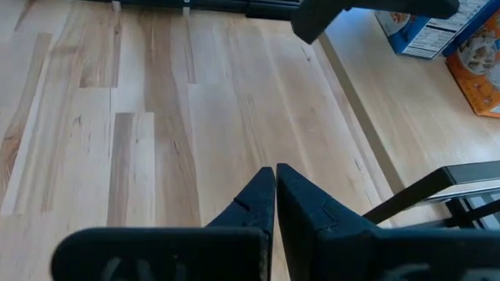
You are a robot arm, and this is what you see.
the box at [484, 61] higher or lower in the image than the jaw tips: Higher
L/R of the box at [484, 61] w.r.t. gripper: Right
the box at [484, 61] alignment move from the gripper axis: Right by 7.6 inches, up by 0.9 inches
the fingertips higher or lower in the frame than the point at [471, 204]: Higher
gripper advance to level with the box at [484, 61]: 5.9 inches
